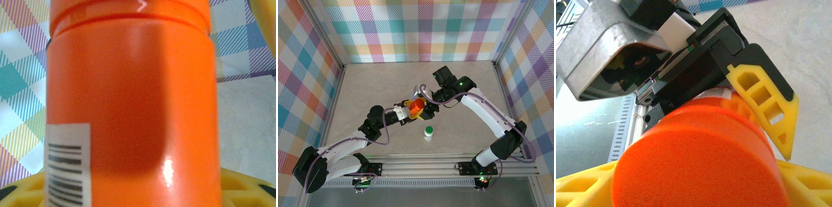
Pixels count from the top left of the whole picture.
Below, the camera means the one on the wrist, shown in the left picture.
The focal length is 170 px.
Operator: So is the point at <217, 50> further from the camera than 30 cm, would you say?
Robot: Yep.
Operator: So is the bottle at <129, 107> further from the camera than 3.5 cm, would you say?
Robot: Yep.
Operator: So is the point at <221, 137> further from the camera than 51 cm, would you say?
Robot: Nope.
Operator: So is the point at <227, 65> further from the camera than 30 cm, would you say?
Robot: Yep.
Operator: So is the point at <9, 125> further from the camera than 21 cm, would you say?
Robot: Yep.
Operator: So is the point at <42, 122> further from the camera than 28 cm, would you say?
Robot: Yep.
